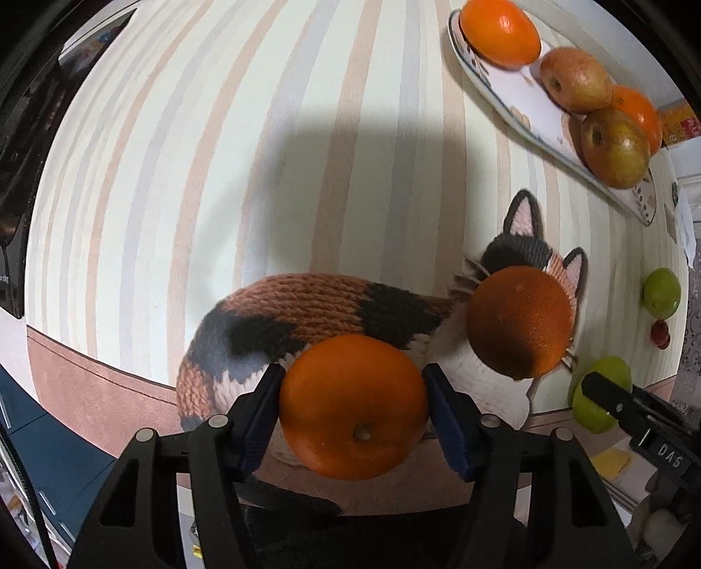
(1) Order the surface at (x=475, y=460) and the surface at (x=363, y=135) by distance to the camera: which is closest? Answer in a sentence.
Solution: Of the surface at (x=363, y=135) and the surface at (x=475, y=460), the one nearer the lens is the surface at (x=475, y=460).
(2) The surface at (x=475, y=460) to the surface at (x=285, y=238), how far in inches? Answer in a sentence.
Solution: Between the surface at (x=475, y=460) and the surface at (x=285, y=238), the distance is 4.7 inches.
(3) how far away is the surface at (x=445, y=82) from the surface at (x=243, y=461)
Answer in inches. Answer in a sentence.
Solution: Measured in 3D, the distance from the surface at (x=243, y=461) to the surface at (x=445, y=82) is 8.7 inches.
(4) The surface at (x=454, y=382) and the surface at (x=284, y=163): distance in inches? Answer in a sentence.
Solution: The actual distance between the surface at (x=454, y=382) and the surface at (x=284, y=163) is close to 5.9 inches.
